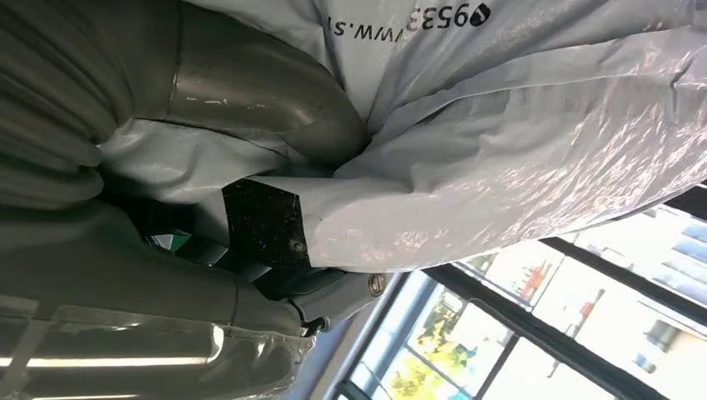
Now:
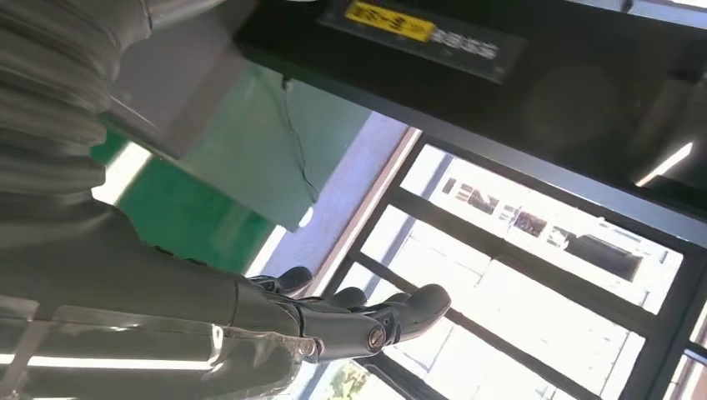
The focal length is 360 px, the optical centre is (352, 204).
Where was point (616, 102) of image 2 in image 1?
out of view
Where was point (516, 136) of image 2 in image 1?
out of view
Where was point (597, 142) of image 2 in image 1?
out of view
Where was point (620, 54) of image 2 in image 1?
out of view
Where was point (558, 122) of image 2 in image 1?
out of view
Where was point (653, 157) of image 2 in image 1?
out of view
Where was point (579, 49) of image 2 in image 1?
out of view
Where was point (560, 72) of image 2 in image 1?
out of view
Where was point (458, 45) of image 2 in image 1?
out of view
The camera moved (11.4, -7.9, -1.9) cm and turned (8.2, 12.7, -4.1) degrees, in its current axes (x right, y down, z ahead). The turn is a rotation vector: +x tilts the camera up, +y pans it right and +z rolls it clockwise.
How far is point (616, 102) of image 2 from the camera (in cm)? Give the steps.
Match in image 1: out of view, so can't triangulate
Depth by eye ≈ 26.3 cm
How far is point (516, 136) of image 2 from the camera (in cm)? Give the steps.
Match in image 1: out of view, so can't triangulate
Depth by eye ≈ 27.8 cm
